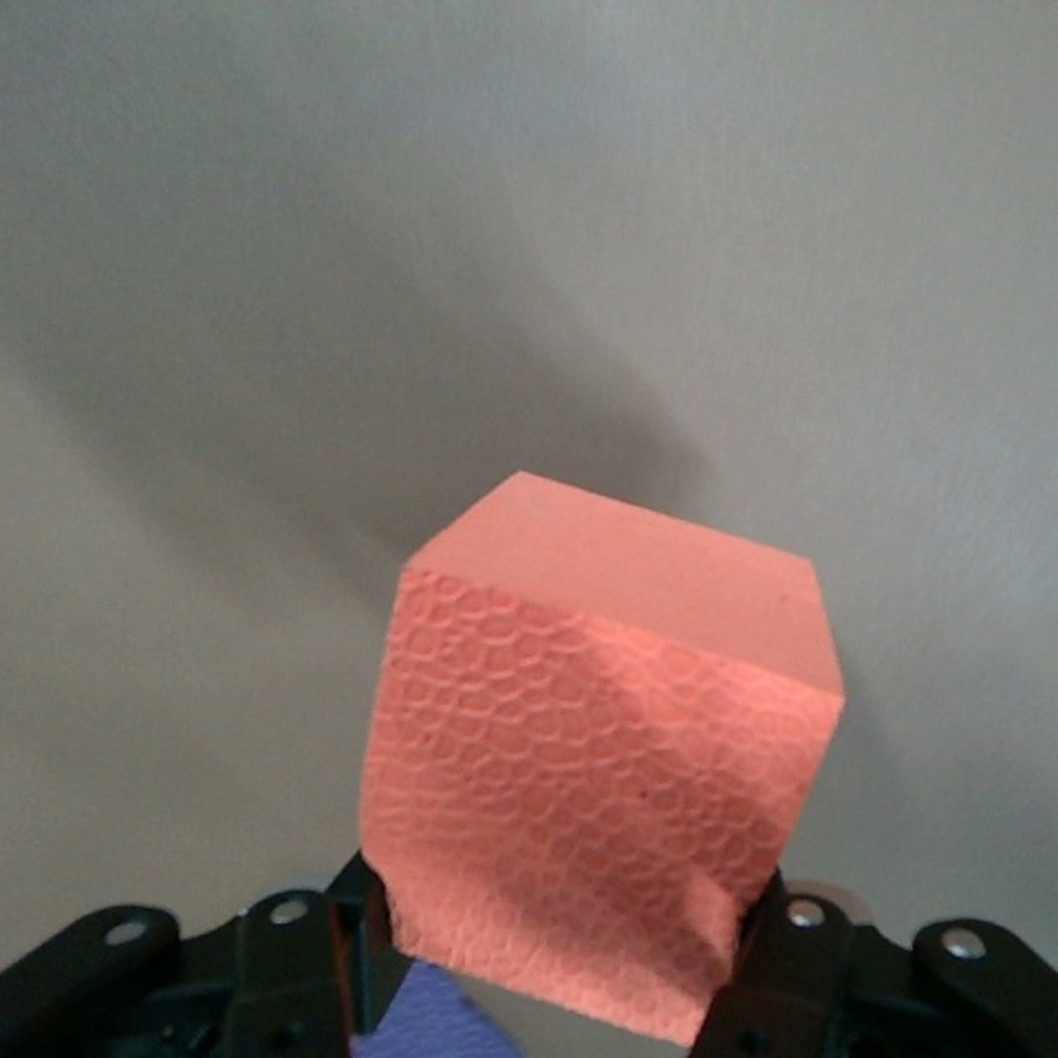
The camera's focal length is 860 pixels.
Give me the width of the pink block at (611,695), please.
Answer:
Looks like 5.6 cm.
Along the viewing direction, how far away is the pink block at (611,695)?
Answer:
10.7 cm from the camera.
